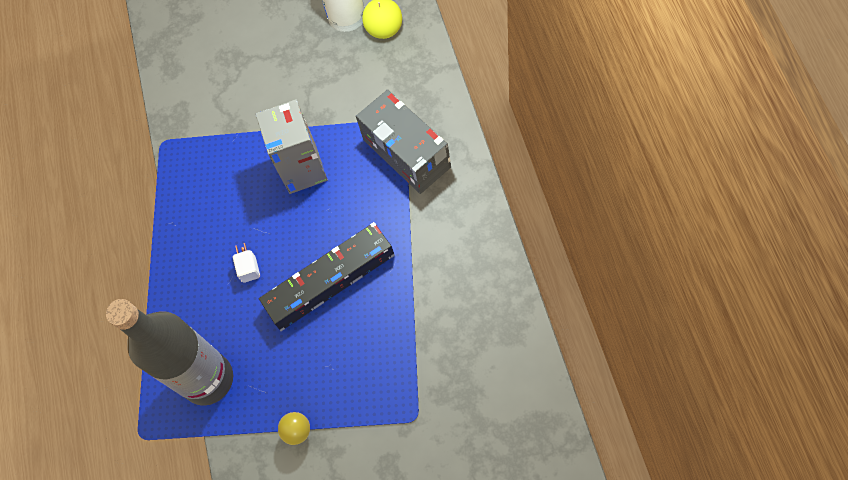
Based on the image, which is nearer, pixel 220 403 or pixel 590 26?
pixel 220 403

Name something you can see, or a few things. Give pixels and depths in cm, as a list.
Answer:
- box (404,141): 129.1 cm

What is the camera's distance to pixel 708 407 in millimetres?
1309

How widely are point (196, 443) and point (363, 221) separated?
3.119ft

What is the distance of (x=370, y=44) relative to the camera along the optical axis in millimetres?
1454

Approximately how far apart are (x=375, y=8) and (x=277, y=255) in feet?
1.372

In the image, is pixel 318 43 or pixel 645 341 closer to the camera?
pixel 318 43

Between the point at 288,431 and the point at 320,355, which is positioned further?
the point at 320,355

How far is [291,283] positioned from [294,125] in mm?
221

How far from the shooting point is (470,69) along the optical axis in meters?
2.341

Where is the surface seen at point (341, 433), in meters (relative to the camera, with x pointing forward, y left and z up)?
(1.216, 0.111, -0.261)

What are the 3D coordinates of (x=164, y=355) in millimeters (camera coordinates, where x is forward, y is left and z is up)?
(1062, 306, -136)

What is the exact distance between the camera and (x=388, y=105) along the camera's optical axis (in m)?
1.317

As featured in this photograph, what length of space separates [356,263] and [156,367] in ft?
1.048

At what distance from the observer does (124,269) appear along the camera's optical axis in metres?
2.215

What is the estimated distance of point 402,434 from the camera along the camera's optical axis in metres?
1.208

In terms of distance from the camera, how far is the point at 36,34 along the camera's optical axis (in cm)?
252.3

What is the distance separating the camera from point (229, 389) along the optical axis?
1252 millimetres
